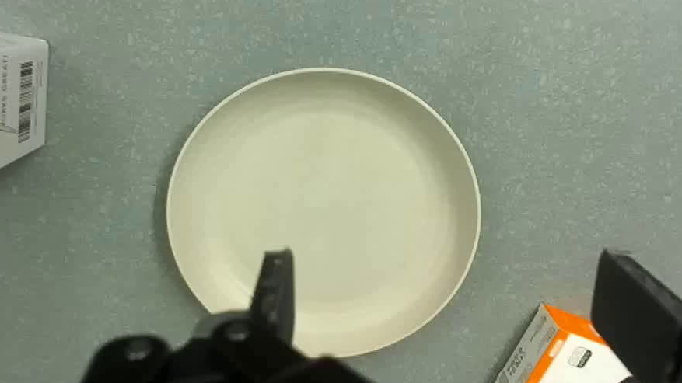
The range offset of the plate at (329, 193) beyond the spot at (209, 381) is 0.37m.
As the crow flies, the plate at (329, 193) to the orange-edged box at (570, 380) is 0.27m.
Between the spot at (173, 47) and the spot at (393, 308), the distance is 0.28m.
